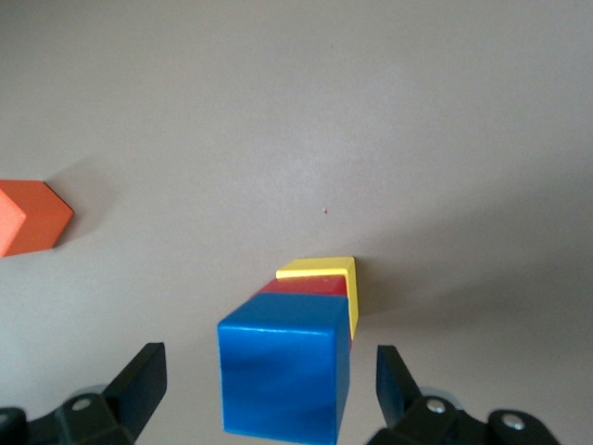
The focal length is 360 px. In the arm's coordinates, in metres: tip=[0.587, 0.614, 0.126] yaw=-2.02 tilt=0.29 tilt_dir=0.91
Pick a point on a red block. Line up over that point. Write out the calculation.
Red block: pixel (306, 286)
Spot straight below the gripper: (275, 354)
Gap right in the image ≈ 0.000 m
Gap up in the image ≈ 0.019 m
Image right, in the arm's axes = (cos(yaw), sin(yaw)) = (cos(-2.02), sin(-2.02)) = (-0.434, -0.901)
Image up, in the arm's axes = (-sin(yaw), cos(yaw)) = (0.901, -0.434)
Move = gap right * image right + gap up * image up = 0.000 * (-0.434, -0.901) + 0.019 * (0.901, -0.434) = (0.017, -0.008) m
Goal = tip + move = (0.587, 0.614) + (0.017, -0.008) = (0.604, 0.606) m
Length of the move = sqrt(0.017^2 + (-0.008)^2) = 0.019 m
Lined up to begin with (within 0.02 m)? 0.019 < 0.02, so yes
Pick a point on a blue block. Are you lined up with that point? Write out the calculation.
Blue block: pixel (285, 375)
Spot straight below the gripper: (275, 354)
Gap right in the image ≈ 0.009 m
Gap up in the image ≈ -0.002 m
Image right, in the arm's axes = (cos(yaw), sin(yaw)) = (cos(-2.02), sin(-2.02)) = (-0.434, -0.901)
Image up, in the arm's axes = (-sin(yaw), cos(yaw)) = (0.901, -0.434)
Move = gap right * image right + gap up * image up = 0.009 * (-0.434, -0.901) + (-0.002) * (0.901, -0.434) = (-0.006, -0.007) m
Goal = tip + move = (0.587, 0.614) + (-0.006, -0.007) = (0.581, 0.607) m
Length of the move = sqrt((-0.006)^2 + (-0.007)^2) = 0.009 m
Lined up (within 0.02 m)? 0.009 < 0.02, so yes
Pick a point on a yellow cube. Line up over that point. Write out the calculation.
Yellow cube: pixel (320, 269)
Spot straight below the gripper: (275, 354)
Gap right in the image ≈ 0.001 m
Gap up in the image ≈ 0.024 m
Image right, in the arm's axes = (cos(yaw), sin(yaw)) = (cos(-2.02), sin(-2.02)) = (-0.434, -0.901)
Image up, in the arm's axes = (-sin(yaw), cos(yaw)) = (0.901, -0.434)
Move = gap right * image right + gap up * image up = 0.001 * (-0.434, -0.901) + 0.024 * (0.901, -0.434) = (0.021, -0.011) m
Goal = tip + move = (0.587, 0.614) + (0.021, -0.011) = (0.608, 0.603) m
Length of the move = sqrt(0.021^2 + (-0.011)^2) = 0.024 m
Lined up to begin with (within 0.02 m)? 0.024 >= 0.02, so no
